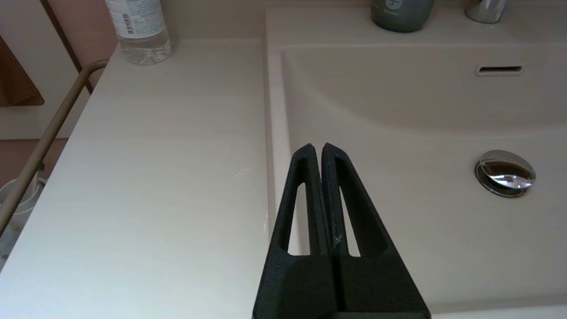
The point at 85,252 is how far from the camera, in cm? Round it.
29
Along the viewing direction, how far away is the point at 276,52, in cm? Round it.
40
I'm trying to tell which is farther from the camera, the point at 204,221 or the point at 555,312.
point at 204,221
